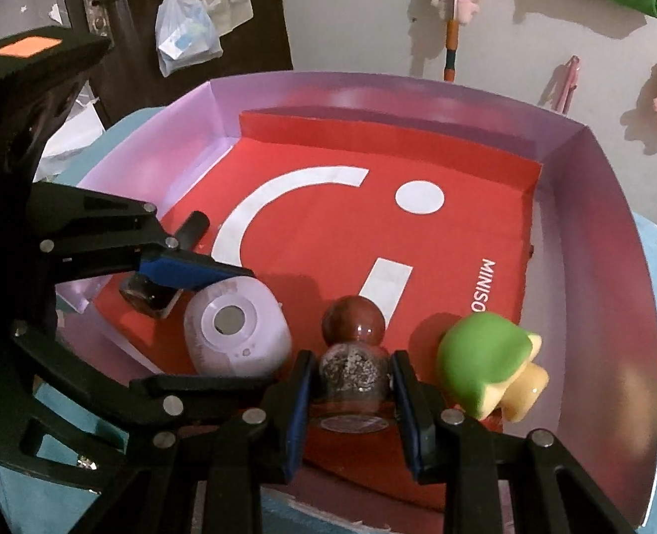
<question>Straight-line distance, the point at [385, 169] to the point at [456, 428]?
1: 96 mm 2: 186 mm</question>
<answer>2</answer>
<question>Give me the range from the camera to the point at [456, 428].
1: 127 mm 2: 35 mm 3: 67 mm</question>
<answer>3</answer>
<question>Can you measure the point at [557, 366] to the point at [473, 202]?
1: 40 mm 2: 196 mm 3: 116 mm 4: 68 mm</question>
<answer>3</answer>
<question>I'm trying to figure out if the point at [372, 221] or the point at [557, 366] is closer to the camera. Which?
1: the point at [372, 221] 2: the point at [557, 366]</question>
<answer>2</answer>
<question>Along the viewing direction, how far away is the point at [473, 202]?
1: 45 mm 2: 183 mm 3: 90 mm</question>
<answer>2</answer>
